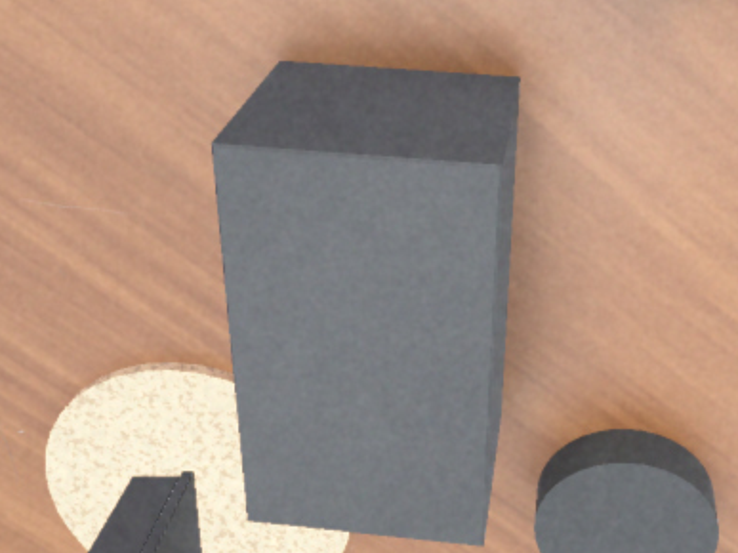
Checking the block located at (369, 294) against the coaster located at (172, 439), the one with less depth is the block.
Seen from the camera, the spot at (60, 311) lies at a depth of 0.317 meters.
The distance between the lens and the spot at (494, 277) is 0.219 meters.
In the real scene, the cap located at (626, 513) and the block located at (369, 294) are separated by 0.120 meters, point to point.
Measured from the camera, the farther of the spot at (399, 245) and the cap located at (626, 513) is the cap located at (626, 513).
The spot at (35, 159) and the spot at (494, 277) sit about 0.142 meters from each other.
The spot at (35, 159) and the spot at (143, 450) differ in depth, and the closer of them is the spot at (35, 159).
